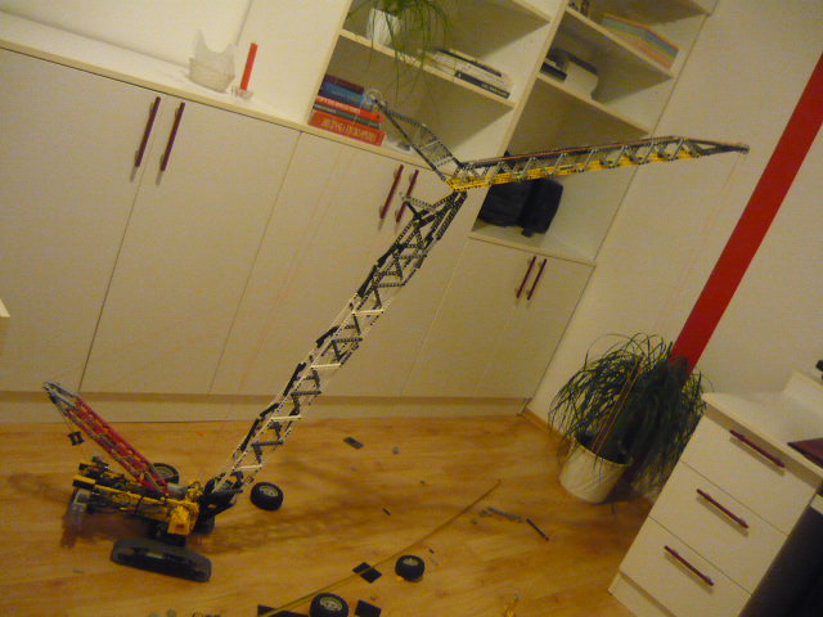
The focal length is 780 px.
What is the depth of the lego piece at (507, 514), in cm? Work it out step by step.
Endpoints: (487, 509), (523, 520)
True size ≈ 13.6 cm
Apparent size = √((523 - 487)² + (520 - 509)²) = 38 px
Depth = focal length · true size / apparent size = 780 · 13.6 / 38 = 279.2 cm
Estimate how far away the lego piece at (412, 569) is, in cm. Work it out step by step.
Endpoints: (394, 568), (425, 568)
True size ≈ 9.3 cm
Apparent size = 425 - 394 = 31 px
Depth = focal length · true size / apparent size = 780 · 9.3 / 31 = 234.0 cm
